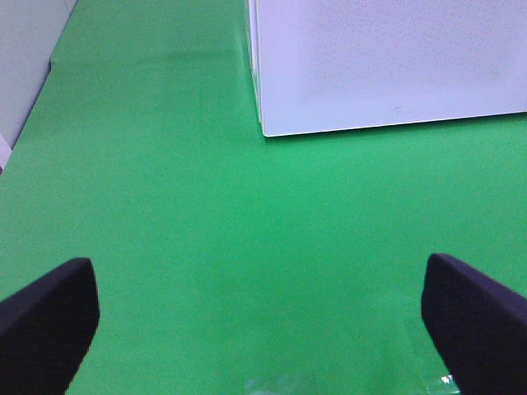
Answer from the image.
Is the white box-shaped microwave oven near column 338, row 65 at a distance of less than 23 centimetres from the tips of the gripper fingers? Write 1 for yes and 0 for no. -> 0
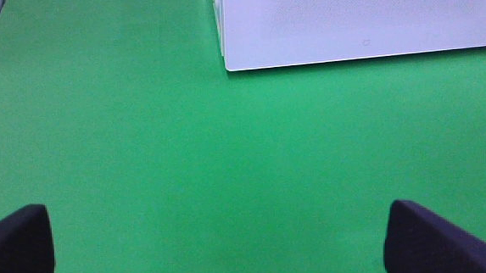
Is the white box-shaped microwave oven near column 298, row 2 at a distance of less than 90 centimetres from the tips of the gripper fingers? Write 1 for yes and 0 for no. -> 1
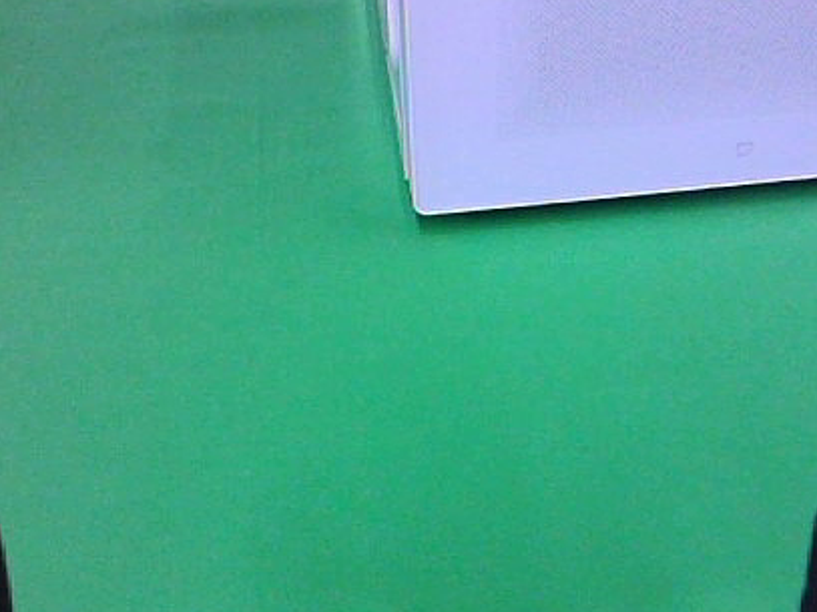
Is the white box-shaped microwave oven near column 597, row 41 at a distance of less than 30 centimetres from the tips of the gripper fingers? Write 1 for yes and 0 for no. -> 0
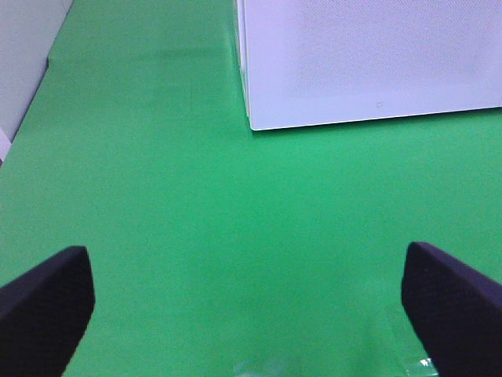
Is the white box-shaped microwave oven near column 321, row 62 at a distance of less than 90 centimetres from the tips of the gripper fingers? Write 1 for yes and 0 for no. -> 1
